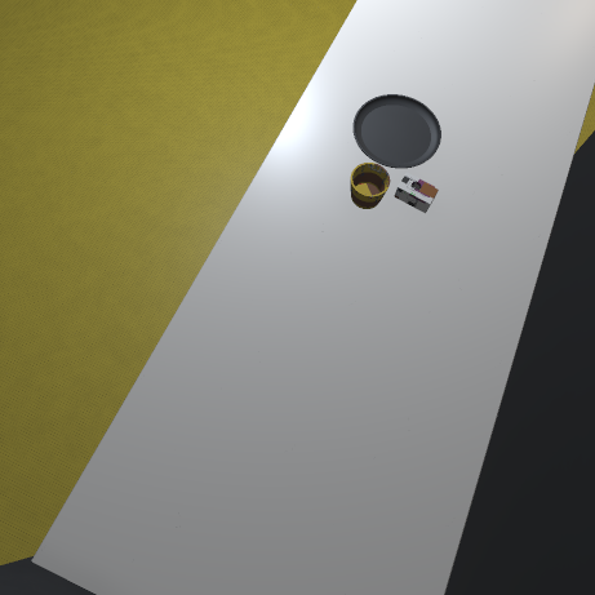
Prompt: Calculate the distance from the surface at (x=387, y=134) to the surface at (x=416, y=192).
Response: 183 millimeters

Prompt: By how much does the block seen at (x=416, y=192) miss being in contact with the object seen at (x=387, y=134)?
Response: 26 millimeters

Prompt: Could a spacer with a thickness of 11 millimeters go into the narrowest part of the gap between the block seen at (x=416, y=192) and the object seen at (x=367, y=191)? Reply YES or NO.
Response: YES

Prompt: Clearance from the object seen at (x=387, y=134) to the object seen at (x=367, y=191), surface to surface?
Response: 46 millimeters

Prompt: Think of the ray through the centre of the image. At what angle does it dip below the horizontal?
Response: 70°

